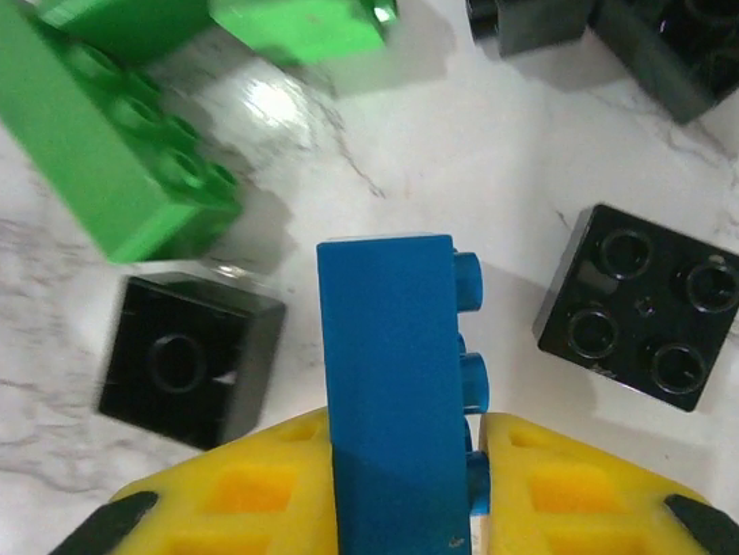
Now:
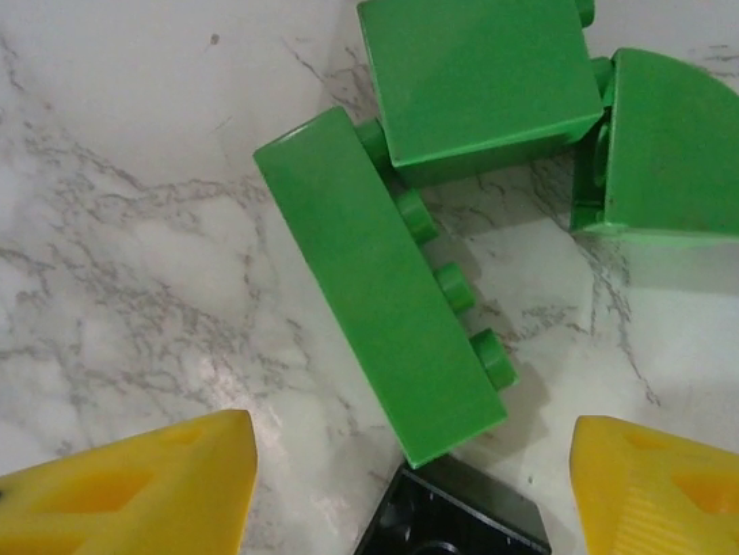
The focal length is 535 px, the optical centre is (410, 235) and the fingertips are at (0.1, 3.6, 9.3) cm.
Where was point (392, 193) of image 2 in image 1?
[57, 49]
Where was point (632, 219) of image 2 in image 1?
[233, 5]
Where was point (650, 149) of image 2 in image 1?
out of view
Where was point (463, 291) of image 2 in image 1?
[134, 116]
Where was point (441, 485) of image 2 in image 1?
[165, 287]
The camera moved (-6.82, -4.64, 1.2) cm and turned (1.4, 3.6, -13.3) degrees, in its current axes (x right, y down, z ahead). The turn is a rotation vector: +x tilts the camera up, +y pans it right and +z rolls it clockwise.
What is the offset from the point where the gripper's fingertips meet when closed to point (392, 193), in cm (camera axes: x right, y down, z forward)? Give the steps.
Match in image 1: (57, 49)
Lens distortion: small
Corrected for the turn = (57, 49) rotated by (-1.4, -3.6, 13.3) degrees = (64, -26)
Shift in x = 64 − 392 = -328 px
Pixels from centre = 64 − 410 = -346 px
Depth = (focal length × move right − pixels from centre × move ahead) / shift = (535 × (-6.82) − (-346) × 1.2) / (-328) = (-3648.7 − (-415.2)) / (-328) = -3233.5 / (-328) = 9.9 cm
Right of the camera = (x − centre x) × depth / focal length = (392 − 410) × 9.9 / 535 = -0.3 cm
Down from the camera = (y − centre y) × depth / focal length = (193 − 235) × 9.9 / 535 = -0.8 cm
Offset = (right, down, depth) − fingertips = (-0.3, -0.8, 9.9) − (0.1, 3.6, 9.3) = (-0.4, -4.4, 0.6) cm
If I closed now, would that point be between the fingertips? no
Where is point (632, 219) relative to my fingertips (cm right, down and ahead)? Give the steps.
Match in image 1: (233, 5)
Lens distortion: small
Corrected for the turn = (233, 5) rotated by (-1.4, -3.6, 13.3) degrees = (255, -23)
Shift in x = 255 − 632 = -377 px
Pixels from centre = 255 − 410 = -155 px
Depth = (focal length × move right − pixels from centre × move ahead) / shift = (535 × (-6.82) − (-155) × 1.2) / (-377) = (-3648.7 − (-186)) / (-377) = -3462.7 / (-377) = 9.2 cm
Right of the camera = (x − centre x) × depth / focal length = (632 − 410) × 9.2 / 535 = 3.8 cm
Down from the camera = (y − centre y) × depth / focal length = (219 − 235) × 9.2 / 535 = -0.3 cm
Offset = (right, down, depth) − fingertips = (3.8, -0.3, 9.2) − (0.1, 3.6, 9.3) = (3.7, -3.9, -0.1) cm
If I closed now, would that point be between the fingertips? no
